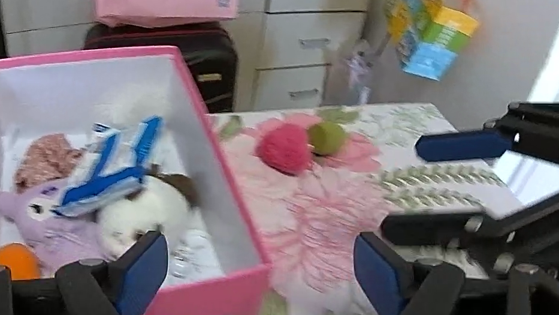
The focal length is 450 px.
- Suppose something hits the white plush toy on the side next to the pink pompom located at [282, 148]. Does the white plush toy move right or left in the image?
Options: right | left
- left
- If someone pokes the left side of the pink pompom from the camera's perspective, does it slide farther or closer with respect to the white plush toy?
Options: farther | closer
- farther
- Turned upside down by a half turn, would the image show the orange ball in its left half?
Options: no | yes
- no
